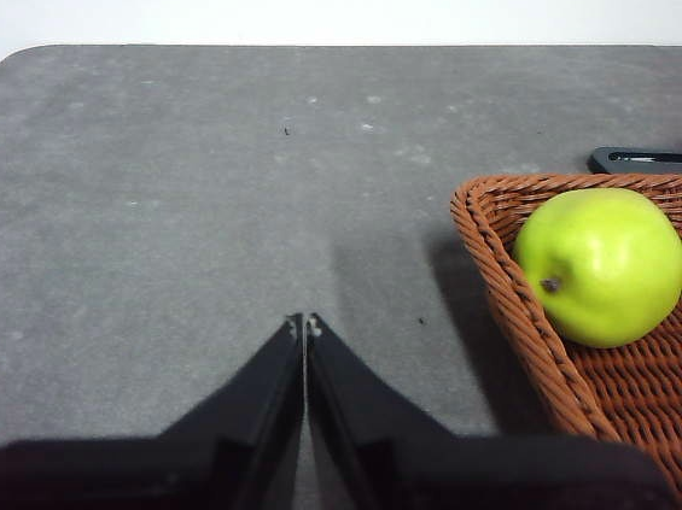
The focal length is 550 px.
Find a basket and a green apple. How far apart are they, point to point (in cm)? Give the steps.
Basket: at (500, 282), depth ≈ 23.0 cm
Green apple: at (599, 264), depth ≈ 23.1 cm
Difference across the image ≈ 4.2 cm
Depth difference = 23.1 − 23.0 = 0.1 cm
Straight-line distance = √(difference across the image² + depth difference²) = √(4.2² + 0.1²) = 4.2 cm
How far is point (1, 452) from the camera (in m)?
0.055
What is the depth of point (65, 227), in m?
0.371
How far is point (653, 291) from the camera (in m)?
0.231
